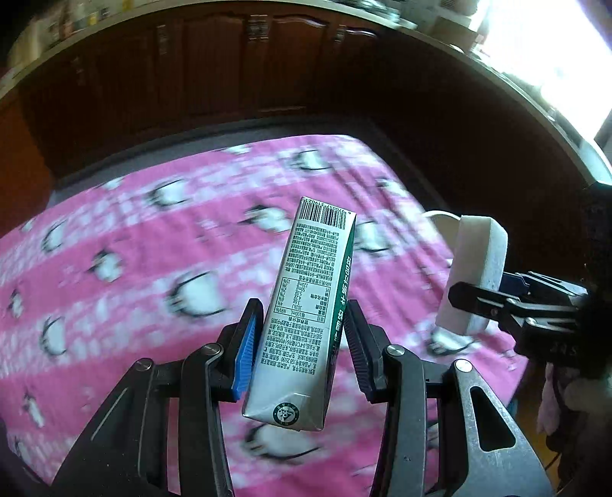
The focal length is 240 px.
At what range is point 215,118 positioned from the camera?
1.026m

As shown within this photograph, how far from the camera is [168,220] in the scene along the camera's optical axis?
0.228 m

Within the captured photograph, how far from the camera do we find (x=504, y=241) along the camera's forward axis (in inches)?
5.48

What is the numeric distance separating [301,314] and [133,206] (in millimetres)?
254

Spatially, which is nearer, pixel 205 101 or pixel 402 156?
pixel 205 101

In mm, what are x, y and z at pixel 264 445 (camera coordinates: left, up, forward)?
(31, -157, 140)

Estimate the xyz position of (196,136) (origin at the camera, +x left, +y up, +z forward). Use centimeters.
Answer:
(56.5, 60.6, 105.9)

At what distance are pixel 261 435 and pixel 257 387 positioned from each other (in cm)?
11.0

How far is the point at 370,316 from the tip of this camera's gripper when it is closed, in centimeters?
11.0

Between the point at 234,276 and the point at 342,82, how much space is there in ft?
4.541

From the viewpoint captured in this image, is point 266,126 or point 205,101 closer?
point 205,101

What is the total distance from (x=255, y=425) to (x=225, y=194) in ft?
0.784

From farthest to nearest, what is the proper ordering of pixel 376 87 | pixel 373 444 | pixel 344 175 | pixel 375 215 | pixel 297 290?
pixel 376 87, pixel 344 175, pixel 375 215, pixel 373 444, pixel 297 290

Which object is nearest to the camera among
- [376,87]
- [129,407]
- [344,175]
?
[129,407]

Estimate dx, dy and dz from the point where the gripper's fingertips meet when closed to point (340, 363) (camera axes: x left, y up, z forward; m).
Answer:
(-0.033, -0.064, 0.058)

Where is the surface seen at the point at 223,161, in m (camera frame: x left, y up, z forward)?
(0.106, 0.119, 0.287)

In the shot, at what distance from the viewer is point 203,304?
19.5cm

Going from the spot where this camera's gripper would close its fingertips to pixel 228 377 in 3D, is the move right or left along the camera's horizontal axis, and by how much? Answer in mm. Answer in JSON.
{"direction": "left", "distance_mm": 25}

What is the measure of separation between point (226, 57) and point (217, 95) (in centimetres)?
20.6

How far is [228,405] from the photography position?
15.5 cm

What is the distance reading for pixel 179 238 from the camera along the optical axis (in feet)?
0.726

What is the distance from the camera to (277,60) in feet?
2.855

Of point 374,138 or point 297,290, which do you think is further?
point 374,138

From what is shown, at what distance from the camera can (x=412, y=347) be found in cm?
20.0

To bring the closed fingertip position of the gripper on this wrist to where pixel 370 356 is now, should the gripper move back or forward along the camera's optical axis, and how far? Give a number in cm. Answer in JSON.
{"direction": "back", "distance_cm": 5.4}

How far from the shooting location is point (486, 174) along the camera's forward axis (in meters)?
0.810

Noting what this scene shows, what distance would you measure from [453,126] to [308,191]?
108.9 centimetres
